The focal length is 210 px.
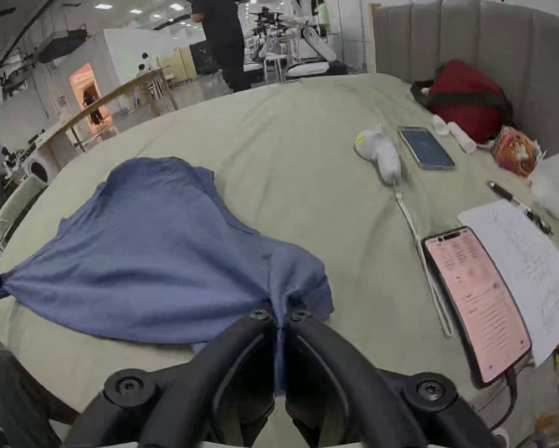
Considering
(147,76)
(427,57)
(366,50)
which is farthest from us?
(366,50)

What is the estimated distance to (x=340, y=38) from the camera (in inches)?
106.37

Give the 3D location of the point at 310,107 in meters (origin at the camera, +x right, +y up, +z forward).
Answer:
(0.082, 0.312, 0.518)

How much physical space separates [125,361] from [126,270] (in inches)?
3.93

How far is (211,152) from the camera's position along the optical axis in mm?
425

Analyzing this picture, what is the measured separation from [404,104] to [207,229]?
58.8 cm

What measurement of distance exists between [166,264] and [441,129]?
1.730ft

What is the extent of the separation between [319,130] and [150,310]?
16.44 inches

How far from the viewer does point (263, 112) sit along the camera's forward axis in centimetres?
55.5

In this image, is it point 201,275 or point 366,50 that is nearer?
point 201,275

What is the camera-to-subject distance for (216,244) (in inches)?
7.38

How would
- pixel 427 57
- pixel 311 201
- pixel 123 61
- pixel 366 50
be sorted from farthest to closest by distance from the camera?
pixel 123 61
pixel 366 50
pixel 427 57
pixel 311 201

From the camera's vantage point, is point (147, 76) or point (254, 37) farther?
point (254, 37)

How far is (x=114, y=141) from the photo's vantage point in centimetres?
84.0

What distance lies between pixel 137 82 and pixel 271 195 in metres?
1.94

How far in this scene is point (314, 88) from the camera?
685mm

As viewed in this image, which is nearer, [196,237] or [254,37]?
[196,237]

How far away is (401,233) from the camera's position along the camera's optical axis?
0.21 meters

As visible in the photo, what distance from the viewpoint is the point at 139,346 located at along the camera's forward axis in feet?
0.54

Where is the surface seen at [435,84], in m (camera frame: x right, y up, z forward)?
(0.402, 0.353, 0.372)

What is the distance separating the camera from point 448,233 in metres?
0.19

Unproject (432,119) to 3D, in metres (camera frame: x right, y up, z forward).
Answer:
(0.343, 0.228, 0.359)

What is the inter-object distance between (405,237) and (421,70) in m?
0.70
